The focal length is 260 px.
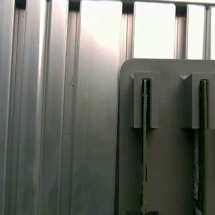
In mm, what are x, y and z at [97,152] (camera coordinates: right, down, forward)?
(-7, 33, 189)

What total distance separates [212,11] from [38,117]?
152 millimetres

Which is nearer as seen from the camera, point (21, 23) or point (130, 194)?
point (130, 194)

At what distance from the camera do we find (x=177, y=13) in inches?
7.82

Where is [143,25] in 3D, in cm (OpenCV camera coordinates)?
(2.7, -6.1, 19.6)

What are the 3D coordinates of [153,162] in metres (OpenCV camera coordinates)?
(0.032, 0.039, 0.179)

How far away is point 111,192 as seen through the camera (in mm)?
185

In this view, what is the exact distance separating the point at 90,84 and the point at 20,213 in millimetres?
106

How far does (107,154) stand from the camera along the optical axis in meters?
0.188

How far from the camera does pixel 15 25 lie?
20.3 cm

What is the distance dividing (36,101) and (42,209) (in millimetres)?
78

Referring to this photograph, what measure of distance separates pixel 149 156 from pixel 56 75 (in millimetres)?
89

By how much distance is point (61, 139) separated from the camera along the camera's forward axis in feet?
0.632

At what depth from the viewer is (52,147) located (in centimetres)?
19.3

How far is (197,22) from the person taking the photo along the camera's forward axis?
19.4 cm

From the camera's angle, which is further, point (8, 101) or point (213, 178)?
point (8, 101)

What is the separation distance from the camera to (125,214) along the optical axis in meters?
0.181

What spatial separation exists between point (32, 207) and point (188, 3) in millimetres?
190

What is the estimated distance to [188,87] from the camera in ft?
0.555

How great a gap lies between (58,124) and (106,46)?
0.067 meters

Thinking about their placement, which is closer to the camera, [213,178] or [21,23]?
[213,178]
